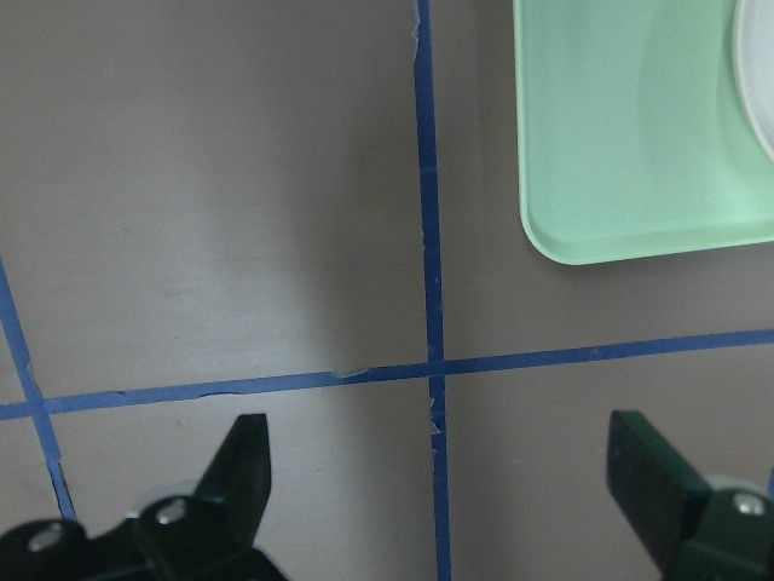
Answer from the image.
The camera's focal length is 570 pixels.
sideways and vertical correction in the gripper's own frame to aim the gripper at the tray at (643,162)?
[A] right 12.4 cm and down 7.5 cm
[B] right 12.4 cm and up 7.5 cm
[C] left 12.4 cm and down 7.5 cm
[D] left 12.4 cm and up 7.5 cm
B
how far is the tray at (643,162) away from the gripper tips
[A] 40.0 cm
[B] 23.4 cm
B
